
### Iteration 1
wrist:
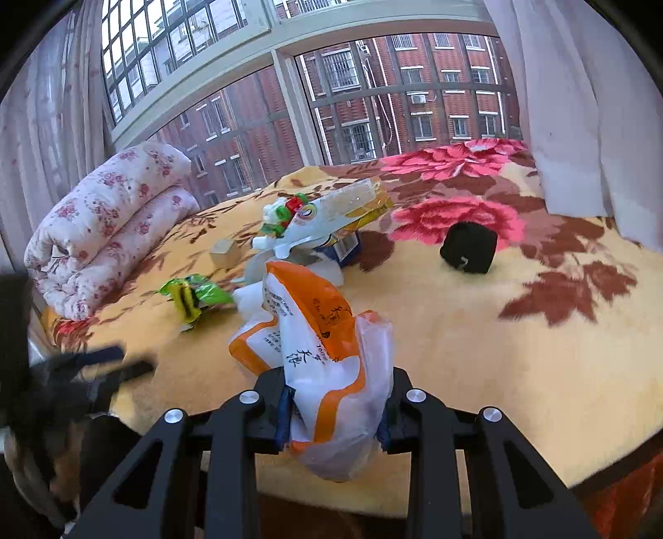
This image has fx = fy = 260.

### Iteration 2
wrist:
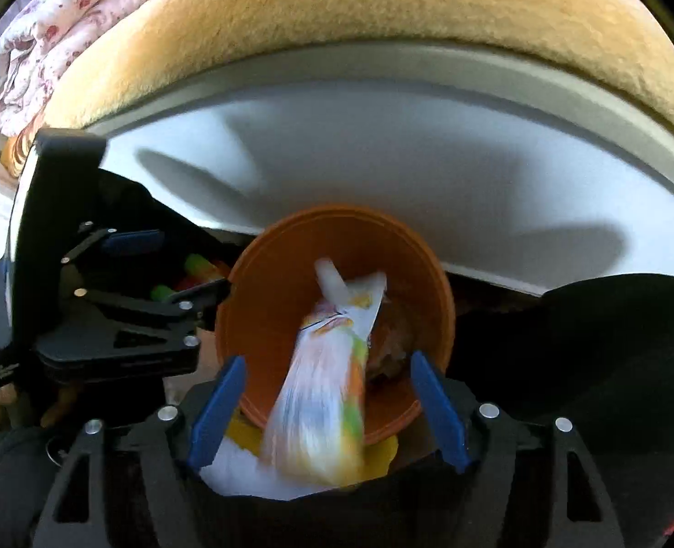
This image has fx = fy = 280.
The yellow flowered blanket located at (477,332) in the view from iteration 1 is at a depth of 6.4 inches.
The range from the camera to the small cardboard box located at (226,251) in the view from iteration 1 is 14.3 inches.
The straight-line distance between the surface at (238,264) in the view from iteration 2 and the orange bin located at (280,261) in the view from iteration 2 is 2.1 inches.
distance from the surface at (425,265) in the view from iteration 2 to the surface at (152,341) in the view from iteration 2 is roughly 8.8 inches
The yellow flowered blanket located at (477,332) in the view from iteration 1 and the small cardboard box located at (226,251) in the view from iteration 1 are 13.7 inches apart.
